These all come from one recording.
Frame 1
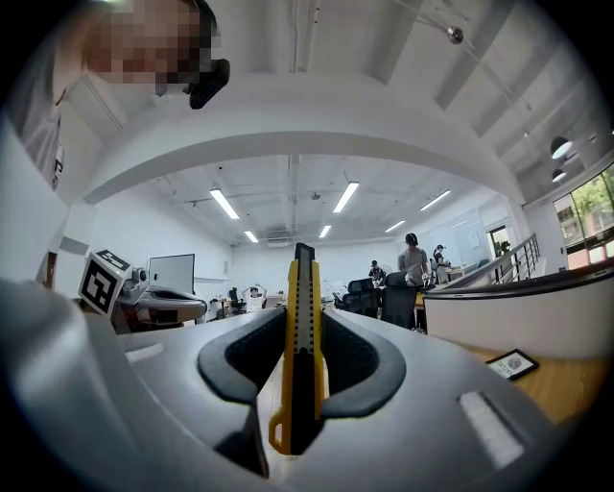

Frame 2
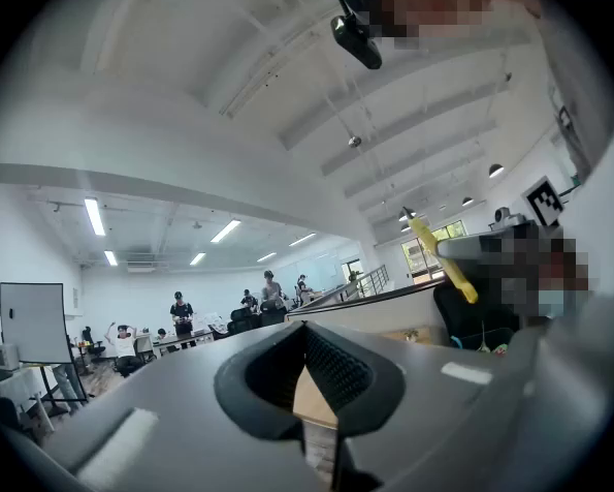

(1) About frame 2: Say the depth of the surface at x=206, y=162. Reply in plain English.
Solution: In camera coordinates, the surface at x=206, y=162 has a depth of 4.0 ft.
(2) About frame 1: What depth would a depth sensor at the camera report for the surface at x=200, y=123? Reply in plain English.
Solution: The surface at x=200, y=123 has a depth from the camera of 2.7 ft.
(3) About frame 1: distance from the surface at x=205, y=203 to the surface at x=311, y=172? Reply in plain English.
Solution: Straight-line distance, the surface at x=205, y=203 to the surface at x=311, y=172: 9.7 ft.
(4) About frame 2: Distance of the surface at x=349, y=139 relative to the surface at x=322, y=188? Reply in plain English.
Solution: From the surface at x=322, y=188 to the surface at x=349, y=139 it is 4.4 ft.
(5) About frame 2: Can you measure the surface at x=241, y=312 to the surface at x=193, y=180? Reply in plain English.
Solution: Measured in 3D, the distance from the surface at x=241, y=312 to the surface at x=193, y=180 is 6.1 ft.
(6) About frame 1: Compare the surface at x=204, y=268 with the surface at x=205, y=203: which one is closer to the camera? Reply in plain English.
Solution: Of the surface at x=204, y=268 and the surface at x=205, y=203, the lower depth value goes to the surface at x=205, y=203.
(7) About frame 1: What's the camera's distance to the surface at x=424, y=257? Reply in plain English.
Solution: The z-distance from the camera to the surface at x=424, y=257 is 6.9 ft.
